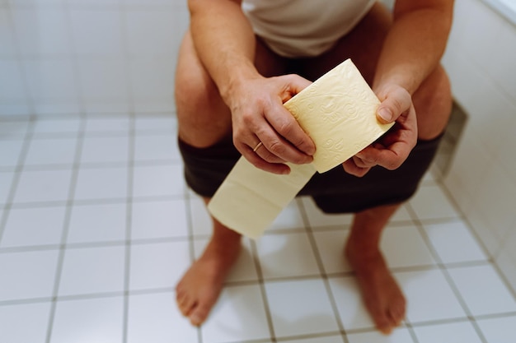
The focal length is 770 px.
The distance between the lens and the dark shorts is 125 cm.
In reality, the toilet paper roll is 10 cm wide.
Along the camera's viewing axis, the toilet paper roll is 101 cm out.
